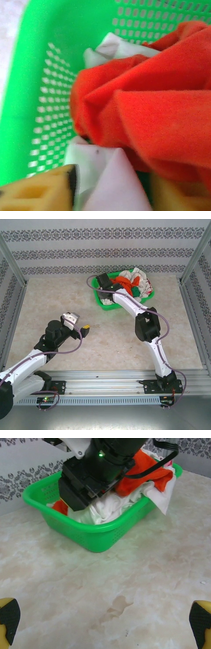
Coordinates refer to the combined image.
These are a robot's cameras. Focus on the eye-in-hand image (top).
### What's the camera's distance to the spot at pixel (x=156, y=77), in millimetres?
Around 93 millimetres.

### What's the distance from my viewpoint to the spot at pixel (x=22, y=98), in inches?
Roughly 4.2 inches from the viewpoint.

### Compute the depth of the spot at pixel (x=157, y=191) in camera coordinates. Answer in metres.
0.082 metres from the camera.

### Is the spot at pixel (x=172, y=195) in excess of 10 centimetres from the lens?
no

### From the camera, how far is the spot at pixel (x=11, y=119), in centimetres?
I'd estimate 10.1 centimetres.

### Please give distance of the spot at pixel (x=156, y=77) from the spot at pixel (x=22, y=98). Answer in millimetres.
Around 80 millimetres.

